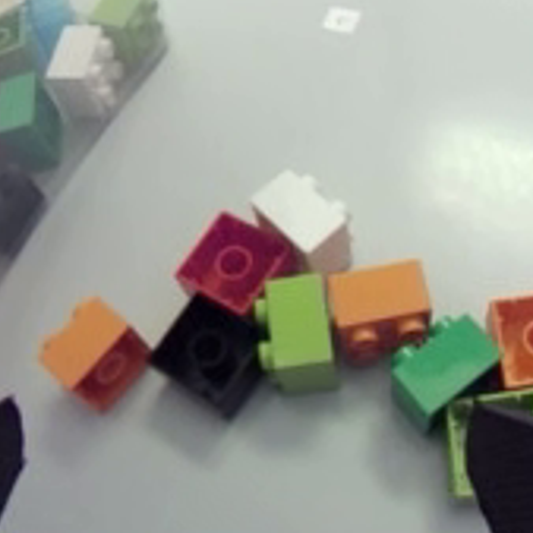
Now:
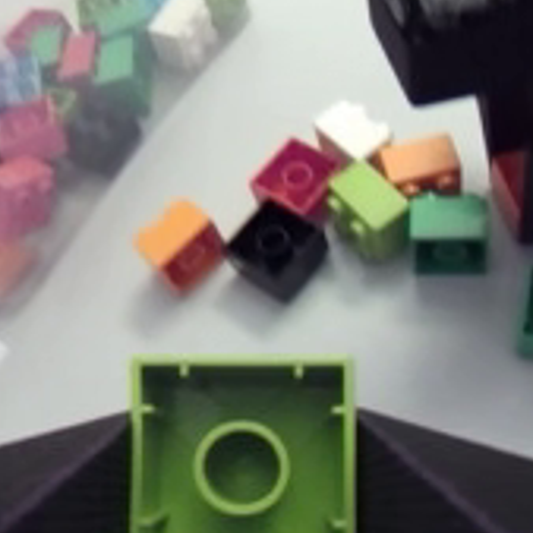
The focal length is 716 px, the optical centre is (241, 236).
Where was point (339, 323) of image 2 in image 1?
[298, 442]
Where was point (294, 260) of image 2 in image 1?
[236, 369]
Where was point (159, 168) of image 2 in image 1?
[67, 245]
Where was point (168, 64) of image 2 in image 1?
[72, 113]
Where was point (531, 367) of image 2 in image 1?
hidden
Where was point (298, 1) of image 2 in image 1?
[219, 26]
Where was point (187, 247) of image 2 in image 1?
[103, 359]
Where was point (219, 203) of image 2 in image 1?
[139, 301]
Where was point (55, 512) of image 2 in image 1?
on the gripper
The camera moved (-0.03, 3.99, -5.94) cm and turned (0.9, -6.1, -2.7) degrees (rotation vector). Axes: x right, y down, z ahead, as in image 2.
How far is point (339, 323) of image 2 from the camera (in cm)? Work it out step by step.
In image 1: (298, 442)
Lens distortion: too large to triangulate
Depth by eye ≈ 29.7 cm
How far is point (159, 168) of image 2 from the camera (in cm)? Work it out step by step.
In image 1: (67, 245)
Lens distortion: small
With the camera's turn undone = (67, 245) rotated by (-0.9, 6.1, 2.7) degrees = (145, 250)
Disparity in y = 250 − 168 = 82 px
Pixels from centre = 250 − 236 = 14 px
Depth = (focal length × move down − pixels from centre × move ahead) / disparity = (716 × 3.99 − 14 × (-5.94)) / 82 = (2856.84 − (-83.16)) / 82 = 2940 / 82 = 35.9 cm
